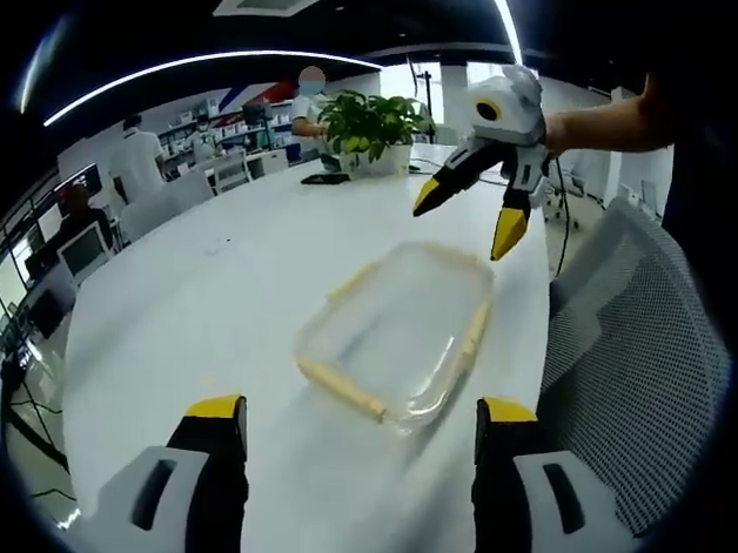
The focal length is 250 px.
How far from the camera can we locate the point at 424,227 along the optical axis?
0.451m

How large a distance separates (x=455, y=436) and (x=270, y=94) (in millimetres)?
6743

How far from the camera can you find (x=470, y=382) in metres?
0.195

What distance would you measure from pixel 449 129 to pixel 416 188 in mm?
2983

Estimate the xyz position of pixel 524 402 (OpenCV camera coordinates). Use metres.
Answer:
(0.139, 0.110, 0.168)

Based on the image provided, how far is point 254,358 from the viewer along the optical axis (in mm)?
227

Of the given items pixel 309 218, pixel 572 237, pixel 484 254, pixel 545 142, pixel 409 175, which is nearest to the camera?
pixel 545 142

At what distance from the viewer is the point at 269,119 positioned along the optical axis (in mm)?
3508

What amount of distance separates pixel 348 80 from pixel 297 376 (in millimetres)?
7103

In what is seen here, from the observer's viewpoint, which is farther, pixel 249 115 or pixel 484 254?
pixel 249 115

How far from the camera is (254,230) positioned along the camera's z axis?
19.77 inches

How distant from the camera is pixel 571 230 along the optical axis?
2100mm

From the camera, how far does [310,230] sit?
46.9 cm

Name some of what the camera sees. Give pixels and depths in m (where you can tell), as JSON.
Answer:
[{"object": "white table", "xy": [202, 299], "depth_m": 0.311}, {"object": "dark phone", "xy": [326, 177], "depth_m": 0.807}, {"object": "clear plastic container", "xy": [395, 330]}, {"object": "grey mesh chair", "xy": [625, 349]}, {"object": "potted plant", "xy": [367, 123], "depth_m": 0.696}]

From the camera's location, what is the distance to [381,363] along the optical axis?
22.0 cm

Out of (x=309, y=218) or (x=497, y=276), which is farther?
(x=309, y=218)

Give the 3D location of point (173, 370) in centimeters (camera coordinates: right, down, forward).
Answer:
(-22.7, 10.7, 20.6)

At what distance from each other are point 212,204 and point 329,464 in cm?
95.3
